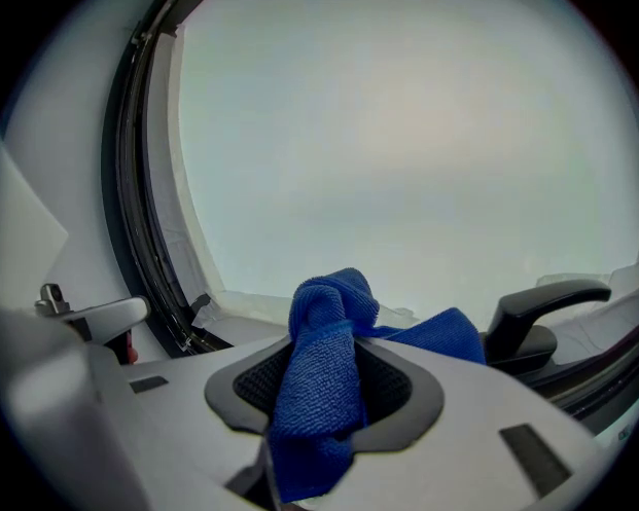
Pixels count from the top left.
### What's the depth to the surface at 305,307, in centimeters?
~9.7 centimeters

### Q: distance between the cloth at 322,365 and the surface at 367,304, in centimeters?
~4.9 centimeters

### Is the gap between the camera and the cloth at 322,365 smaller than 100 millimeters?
yes

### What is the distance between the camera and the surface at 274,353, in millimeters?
~77 millimeters

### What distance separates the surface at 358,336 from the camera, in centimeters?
~9.4 centimeters

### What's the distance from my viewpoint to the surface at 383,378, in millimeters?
~65 millimeters

